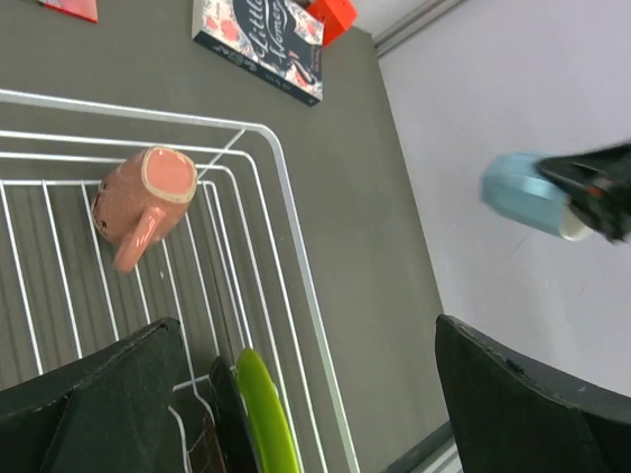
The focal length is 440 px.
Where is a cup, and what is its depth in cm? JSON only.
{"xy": [146, 195], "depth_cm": 31.8}
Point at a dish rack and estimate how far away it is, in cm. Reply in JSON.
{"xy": [36, 297], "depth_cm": 34.4}
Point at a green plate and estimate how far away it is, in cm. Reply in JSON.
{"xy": [266, 414], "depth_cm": 32.9}
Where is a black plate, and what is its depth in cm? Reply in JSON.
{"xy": [241, 454], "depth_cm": 30.1}
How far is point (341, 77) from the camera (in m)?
0.715
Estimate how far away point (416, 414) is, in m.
0.661
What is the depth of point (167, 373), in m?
0.136
